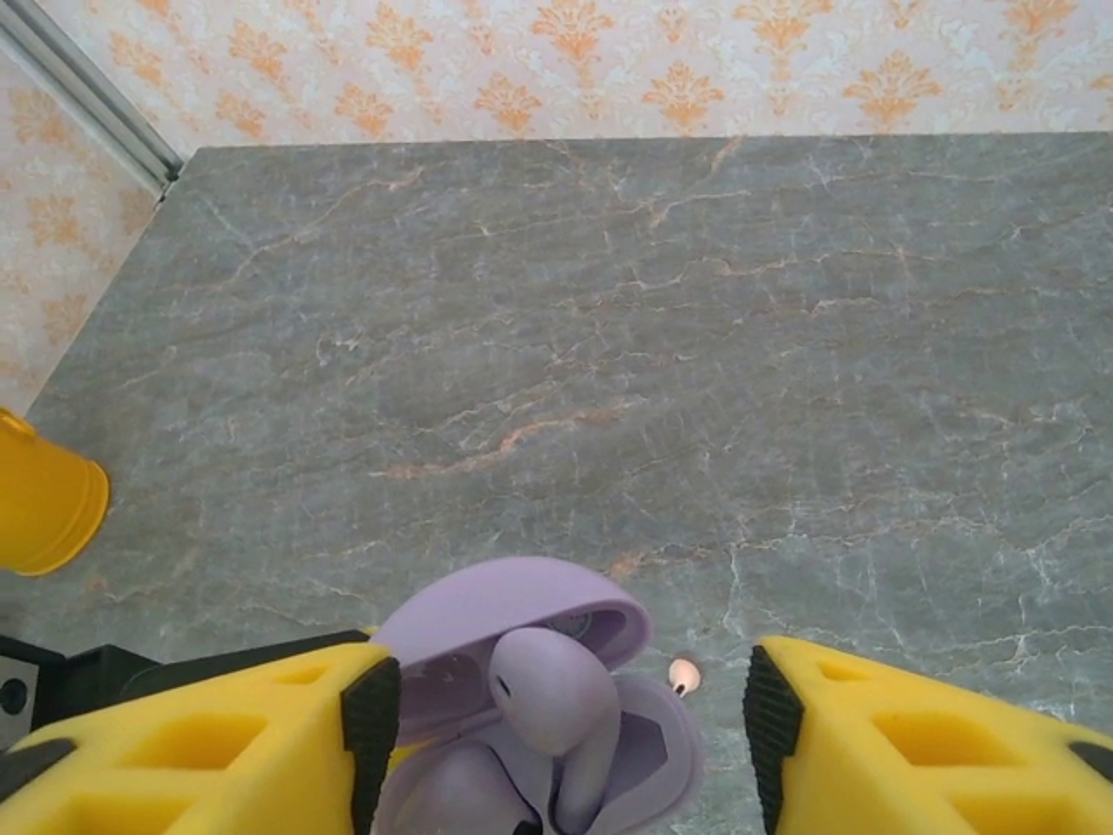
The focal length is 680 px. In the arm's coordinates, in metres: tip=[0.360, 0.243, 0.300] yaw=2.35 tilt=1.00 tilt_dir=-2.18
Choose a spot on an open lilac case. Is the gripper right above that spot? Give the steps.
Open lilac case: at (505, 609)
Spot straight below the gripper: (571, 671)
Gap right in the picture ≈ -0.007 m
Gap up in the picture ≈ 0.007 m
Picture right, in the arm's axes = (cos(yaw), sin(yaw)) = (cos(2.35), sin(2.35)) = (-0.703, 0.711)
Picture up, in the arm's axes = (-sin(yaw), cos(yaw)) = (-0.711, -0.703)
Move = gap right × picture right + gap up × picture up = -0.007 × (-0.703, 0.711) + 0.007 × (-0.711, -0.703) = (0.000, -0.010) m
Goal = tip + move = (0.360, 0.243) + (0.000, -0.010) = (0.360, 0.233) m
Length of the move = √(0.000² + (-0.010)²) = 0.010 m
Lined up (within 0.02 m)? 0.010 < 0.02, so yes
